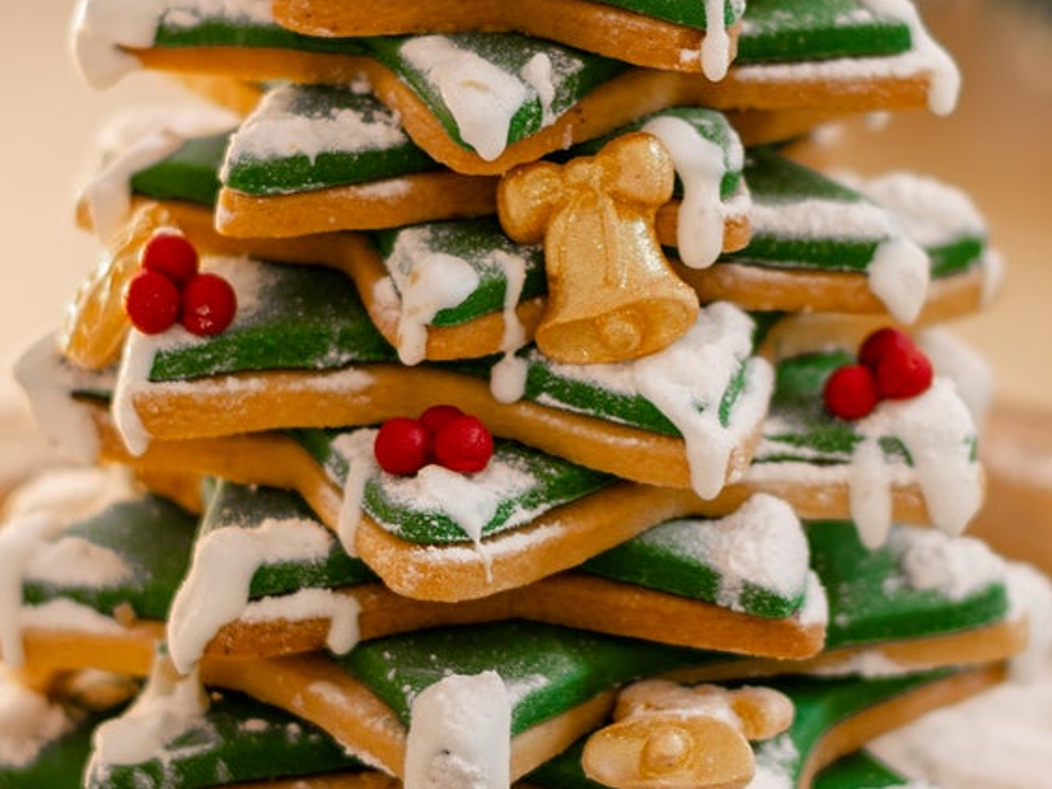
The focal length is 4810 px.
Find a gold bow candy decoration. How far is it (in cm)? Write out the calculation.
Location: (599, 250)
Opposite edges: (581, 159), (627, 360)
Span in the image = √((627 - 581)² + (360 - 159)²) = 206 px
Actual span ≈ 2.5 cm
Depth = focal length × actual span / span in the image = 4810 × 2.5 / 206 = 58.4 cm
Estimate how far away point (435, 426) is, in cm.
58.1
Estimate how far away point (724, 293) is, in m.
0.597
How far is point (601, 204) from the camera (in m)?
0.575
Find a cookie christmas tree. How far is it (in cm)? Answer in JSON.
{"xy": [495, 202], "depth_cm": 58.9}
